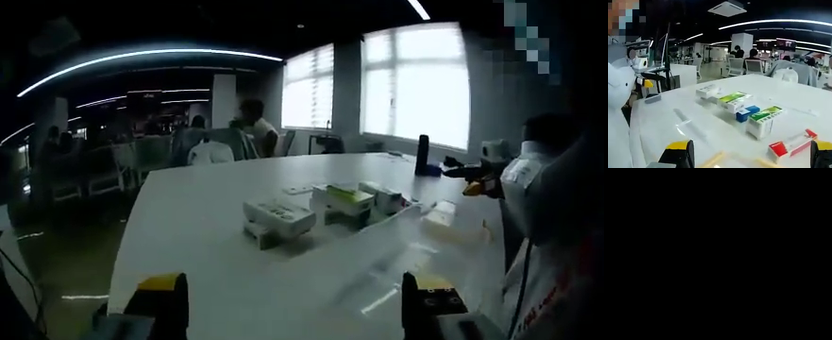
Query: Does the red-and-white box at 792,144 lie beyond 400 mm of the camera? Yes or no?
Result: no
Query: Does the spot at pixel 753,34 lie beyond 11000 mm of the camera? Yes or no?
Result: no
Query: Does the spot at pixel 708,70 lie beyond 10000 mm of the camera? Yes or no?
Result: no
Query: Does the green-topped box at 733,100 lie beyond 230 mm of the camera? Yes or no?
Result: yes
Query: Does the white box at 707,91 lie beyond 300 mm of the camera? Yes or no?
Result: yes
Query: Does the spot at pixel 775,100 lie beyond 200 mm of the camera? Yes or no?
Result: yes
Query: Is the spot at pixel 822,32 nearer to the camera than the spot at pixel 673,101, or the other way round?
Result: spot at pixel 673,101
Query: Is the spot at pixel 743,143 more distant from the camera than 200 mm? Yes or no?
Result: yes
